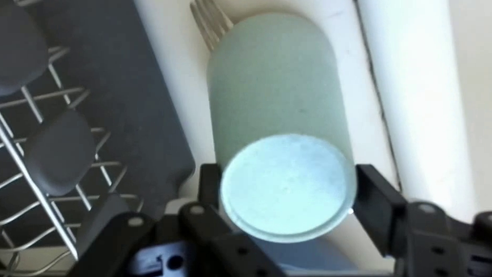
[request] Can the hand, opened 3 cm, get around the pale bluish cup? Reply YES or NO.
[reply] NO
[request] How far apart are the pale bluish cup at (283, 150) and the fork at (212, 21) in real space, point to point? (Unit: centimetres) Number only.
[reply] 15.8
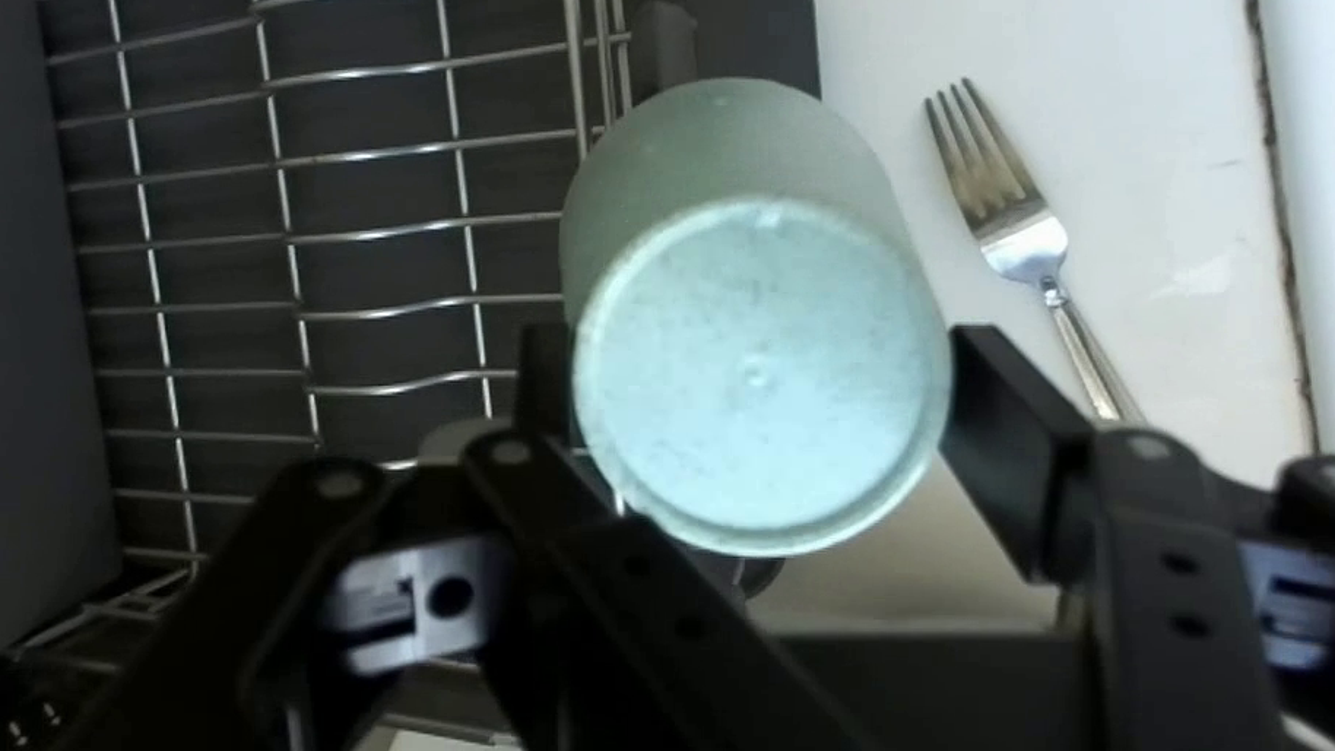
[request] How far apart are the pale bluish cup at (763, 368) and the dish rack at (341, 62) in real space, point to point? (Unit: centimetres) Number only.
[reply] 33.3
